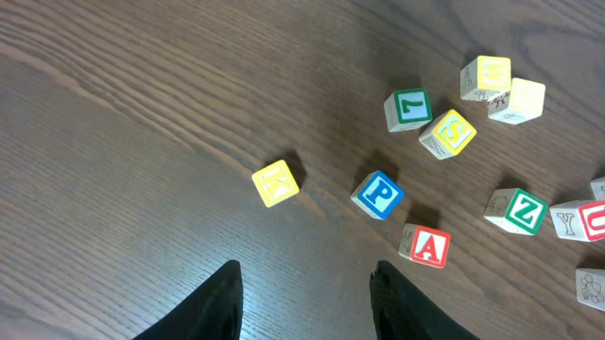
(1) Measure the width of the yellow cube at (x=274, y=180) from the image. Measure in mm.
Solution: Around 29 mm.
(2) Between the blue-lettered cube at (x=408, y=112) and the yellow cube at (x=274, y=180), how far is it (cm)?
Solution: Around 12.7 cm.
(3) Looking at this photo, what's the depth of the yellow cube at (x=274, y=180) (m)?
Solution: Around 0.251 m.
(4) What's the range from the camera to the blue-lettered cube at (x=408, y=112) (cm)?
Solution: Around 26.1 cm.
